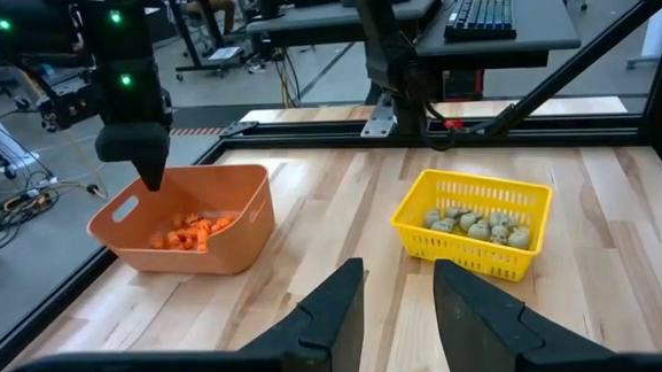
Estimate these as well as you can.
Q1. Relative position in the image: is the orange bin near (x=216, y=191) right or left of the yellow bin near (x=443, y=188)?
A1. left

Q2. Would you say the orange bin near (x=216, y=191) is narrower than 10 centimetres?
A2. no

